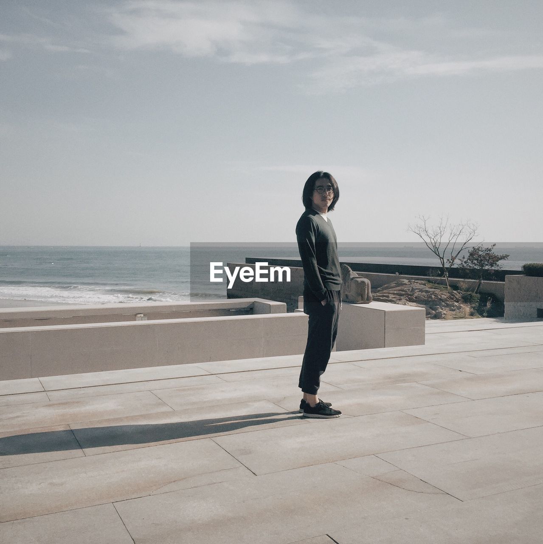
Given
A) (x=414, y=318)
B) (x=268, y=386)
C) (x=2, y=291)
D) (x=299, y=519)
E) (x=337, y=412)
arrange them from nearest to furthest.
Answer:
1. (x=299, y=519)
2. (x=337, y=412)
3. (x=268, y=386)
4. (x=414, y=318)
5. (x=2, y=291)

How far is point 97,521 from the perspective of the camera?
8.06 feet

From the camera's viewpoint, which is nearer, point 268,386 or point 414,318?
point 268,386

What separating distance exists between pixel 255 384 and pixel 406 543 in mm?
2951

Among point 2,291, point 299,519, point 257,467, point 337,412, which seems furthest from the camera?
point 2,291

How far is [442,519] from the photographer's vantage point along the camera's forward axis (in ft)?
8.18

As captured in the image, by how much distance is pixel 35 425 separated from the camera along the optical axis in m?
3.87

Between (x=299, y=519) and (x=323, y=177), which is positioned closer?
(x=299, y=519)

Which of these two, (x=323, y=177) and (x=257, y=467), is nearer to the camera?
(x=257, y=467)

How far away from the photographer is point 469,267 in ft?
70.6

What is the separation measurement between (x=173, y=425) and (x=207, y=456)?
0.70 meters

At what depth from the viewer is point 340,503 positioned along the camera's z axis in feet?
8.70

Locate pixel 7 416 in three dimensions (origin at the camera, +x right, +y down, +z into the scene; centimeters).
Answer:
(-202, 110, 409)

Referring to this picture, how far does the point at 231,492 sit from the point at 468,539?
116cm

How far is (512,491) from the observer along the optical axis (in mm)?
2803

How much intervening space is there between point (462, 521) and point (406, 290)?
731 inches

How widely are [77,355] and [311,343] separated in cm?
355

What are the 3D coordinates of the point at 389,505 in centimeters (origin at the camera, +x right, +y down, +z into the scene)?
(58, 115, 263)

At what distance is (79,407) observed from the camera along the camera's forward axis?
171 inches

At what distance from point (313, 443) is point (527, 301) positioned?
1293cm

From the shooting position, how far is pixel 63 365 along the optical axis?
6.38 m

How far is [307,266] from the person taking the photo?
3.97m

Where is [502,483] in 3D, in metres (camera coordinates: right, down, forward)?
(1.25, 1.14, 2.90)
